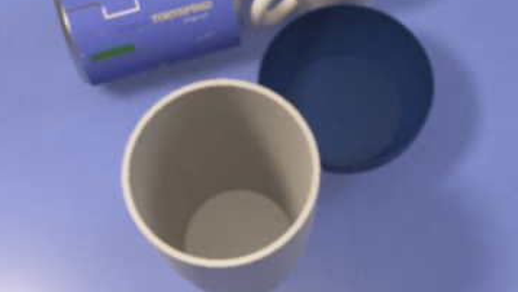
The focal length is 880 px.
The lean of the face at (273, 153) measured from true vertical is 4 deg.
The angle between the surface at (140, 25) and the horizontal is 41 deg.
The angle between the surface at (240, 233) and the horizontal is 0 deg.
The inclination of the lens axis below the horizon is 69 deg.
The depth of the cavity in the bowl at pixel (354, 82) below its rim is 4.2 cm.
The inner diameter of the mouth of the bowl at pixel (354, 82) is 10.8 cm.
